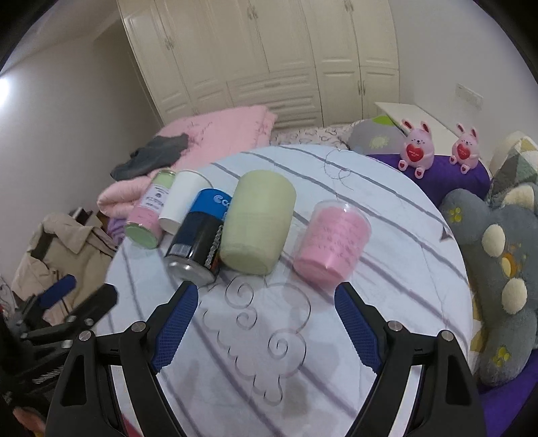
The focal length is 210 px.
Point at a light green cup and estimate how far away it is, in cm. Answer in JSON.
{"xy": [260, 213], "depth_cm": 21.2}
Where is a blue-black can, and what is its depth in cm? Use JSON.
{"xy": [193, 260], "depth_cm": 20.3}
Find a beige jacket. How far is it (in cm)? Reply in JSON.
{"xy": [94, 249], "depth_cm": 65.2}
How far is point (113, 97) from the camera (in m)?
1.904
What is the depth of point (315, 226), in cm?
19.2
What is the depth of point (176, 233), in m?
0.229
